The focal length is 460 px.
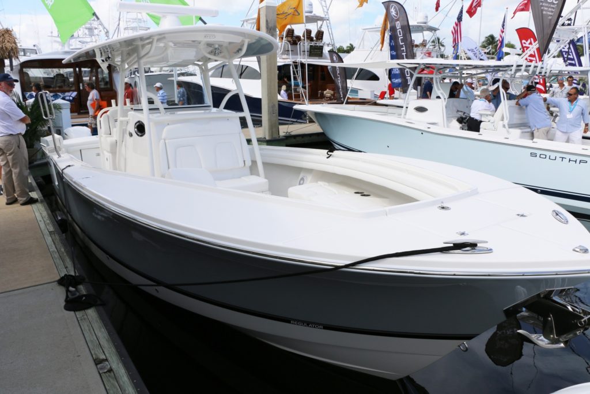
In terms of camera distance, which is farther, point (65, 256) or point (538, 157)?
point (538, 157)

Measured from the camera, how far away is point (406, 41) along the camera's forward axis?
467 inches

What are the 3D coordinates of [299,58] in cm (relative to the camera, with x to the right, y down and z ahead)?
(14, -442, 1469)

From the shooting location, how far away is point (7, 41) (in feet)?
36.5

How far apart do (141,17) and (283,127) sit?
7.23 m

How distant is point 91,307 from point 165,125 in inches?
69.2

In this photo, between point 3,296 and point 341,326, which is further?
point 3,296

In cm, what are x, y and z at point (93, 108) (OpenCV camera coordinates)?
(-442, -194, 1005)

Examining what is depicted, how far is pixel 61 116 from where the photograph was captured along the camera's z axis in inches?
311

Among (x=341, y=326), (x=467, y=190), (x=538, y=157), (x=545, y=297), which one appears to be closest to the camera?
(x=545, y=297)

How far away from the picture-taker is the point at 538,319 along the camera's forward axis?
2258 mm

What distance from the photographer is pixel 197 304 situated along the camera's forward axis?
3.27 m

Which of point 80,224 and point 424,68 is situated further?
point 424,68

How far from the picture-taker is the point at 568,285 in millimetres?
2307

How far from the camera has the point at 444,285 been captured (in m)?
2.32

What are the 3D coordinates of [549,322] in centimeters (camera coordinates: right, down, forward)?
(124, 61, 224)

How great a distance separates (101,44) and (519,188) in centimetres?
354

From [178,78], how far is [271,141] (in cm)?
425

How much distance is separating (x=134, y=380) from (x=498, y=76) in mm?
7134

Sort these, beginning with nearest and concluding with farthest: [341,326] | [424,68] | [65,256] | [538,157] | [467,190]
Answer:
[341,326], [467,190], [65,256], [538,157], [424,68]

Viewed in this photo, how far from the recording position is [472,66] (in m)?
7.24

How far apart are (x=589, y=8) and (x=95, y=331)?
1156 cm

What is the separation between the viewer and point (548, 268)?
225 centimetres
